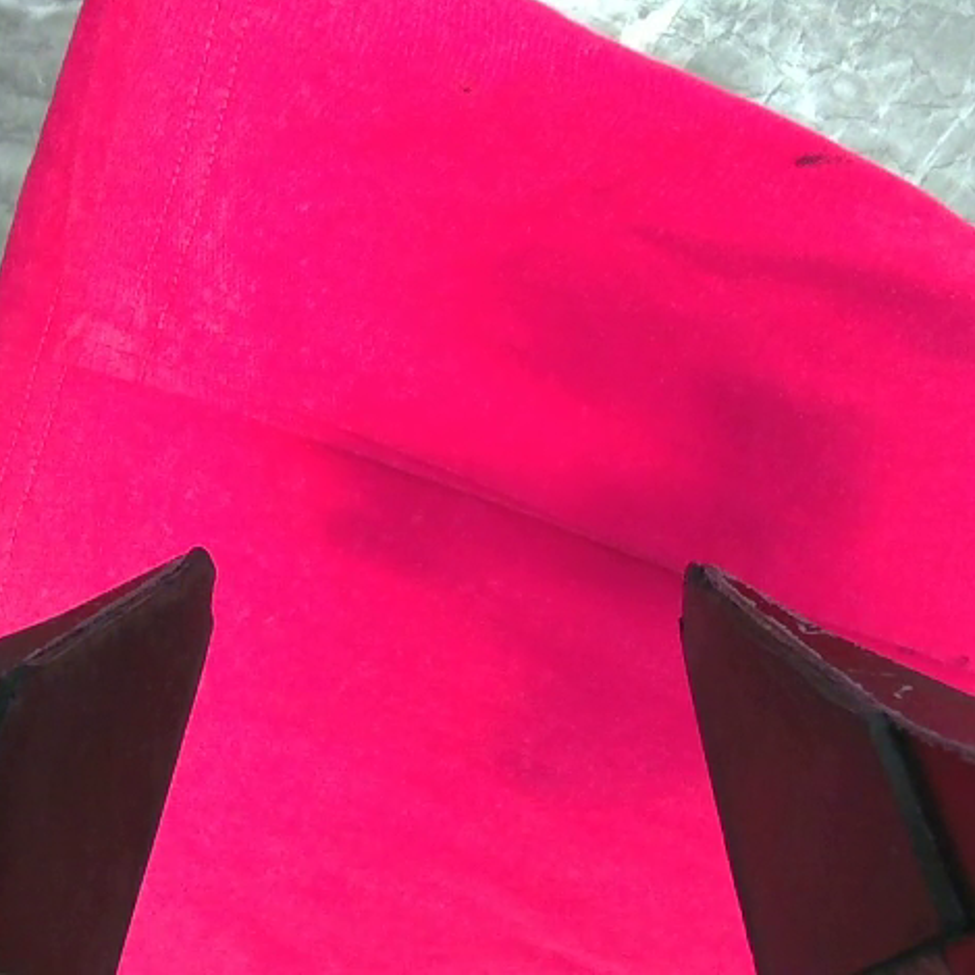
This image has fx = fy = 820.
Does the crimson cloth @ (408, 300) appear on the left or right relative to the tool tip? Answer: left
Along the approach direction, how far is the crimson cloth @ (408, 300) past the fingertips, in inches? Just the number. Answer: 2.7
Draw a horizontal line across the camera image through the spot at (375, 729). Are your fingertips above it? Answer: yes
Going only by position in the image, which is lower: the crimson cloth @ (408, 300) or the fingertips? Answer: the fingertips
